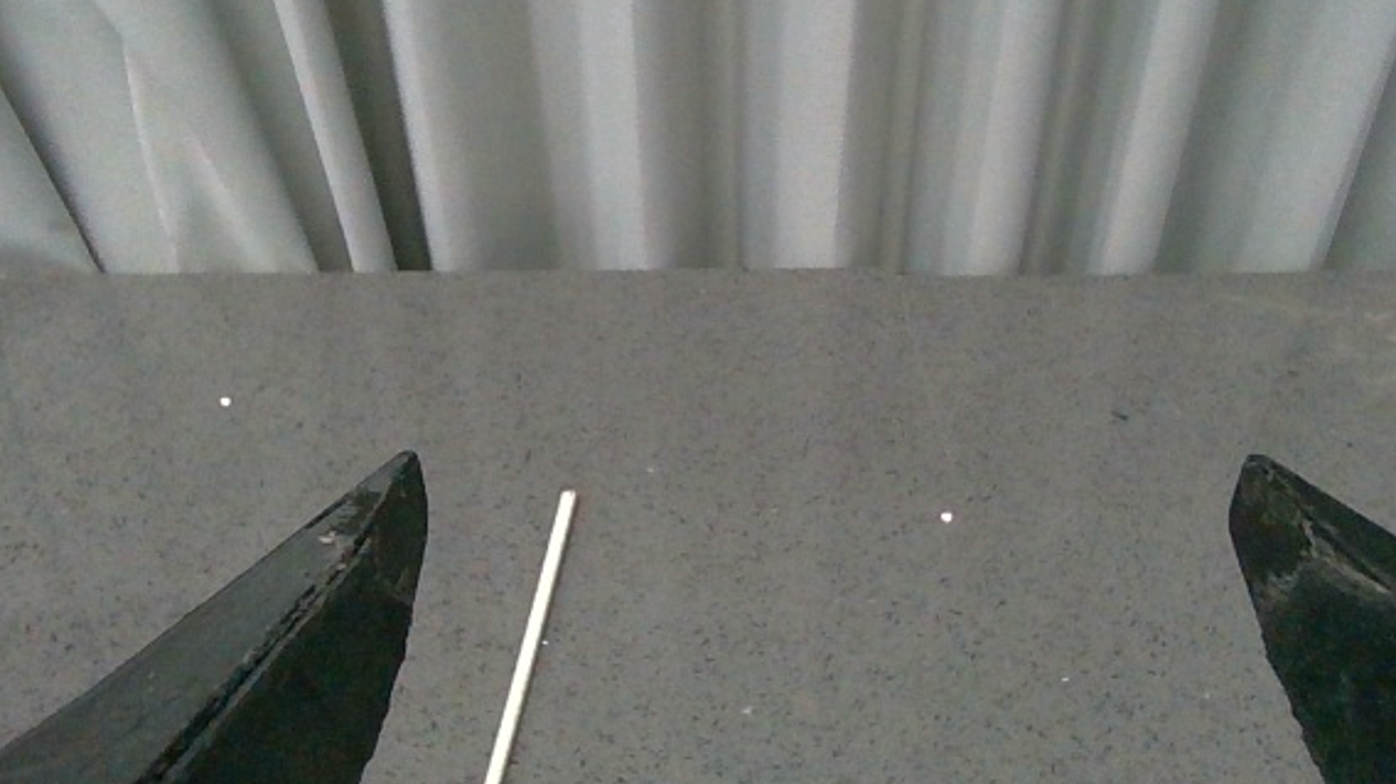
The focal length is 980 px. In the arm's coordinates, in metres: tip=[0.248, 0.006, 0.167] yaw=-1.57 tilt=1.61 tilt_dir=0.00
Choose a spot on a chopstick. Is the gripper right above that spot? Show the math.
Chopstick: at (529, 662)
Where the gripper would land: below the image
Error right in the image ~ -0.100 m
Error up in the image ~ 0.208 m
Image right, in the arm's axes = (cos(yaw), sin(yaw)) = (cos(-1.57), sin(-1.57)) = (0.001, -1.000)
Image up, in the arm's axes = (-sin(yaw), cos(yaw)) = (1.000, 0.001)
Move = error right * image right + error up * image up = -0.100 * (0.001, -1.000) + 0.208 * (1.000, 0.001) = (0.208, 0.100) m
Goal = tip + move = (0.248, 0.006) + (0.208, 0.100) = (0.456, 0.106) m
Length of the move = sqrt(0.208**2 + 0.100**2) = 0.231 m
Lined up (within 0.02 m)? 0.231 >= 0.02, so no
